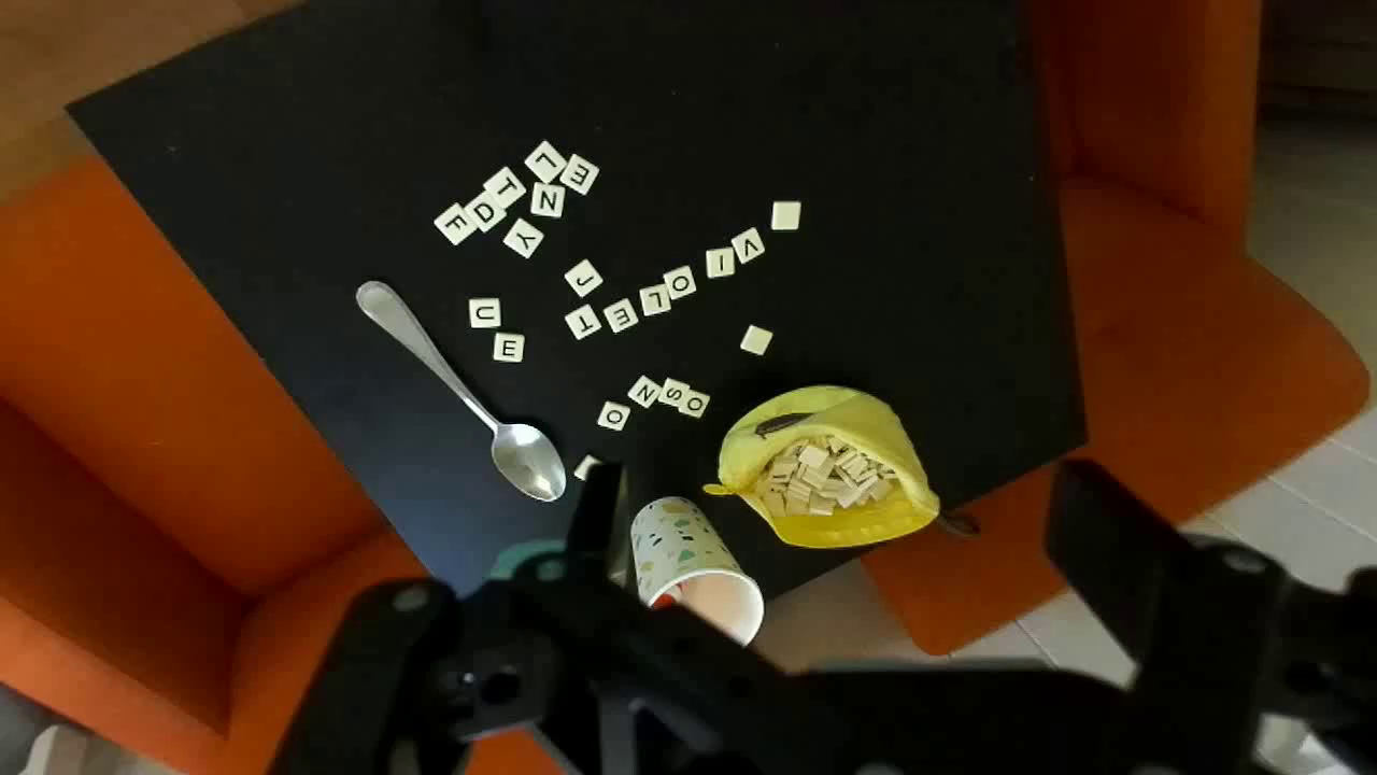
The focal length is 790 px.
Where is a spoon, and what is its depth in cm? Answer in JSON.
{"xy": [458, 382], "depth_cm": 53.5}
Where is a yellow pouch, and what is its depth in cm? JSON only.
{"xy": [861, 529], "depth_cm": 63.0}
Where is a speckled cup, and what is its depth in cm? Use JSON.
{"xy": [681, 540], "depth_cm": 55.7}
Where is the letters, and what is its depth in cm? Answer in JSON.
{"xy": [621, 315], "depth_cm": 54.5}
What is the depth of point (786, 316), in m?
0.58
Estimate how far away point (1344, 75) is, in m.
1.03
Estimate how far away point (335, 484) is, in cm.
104.8
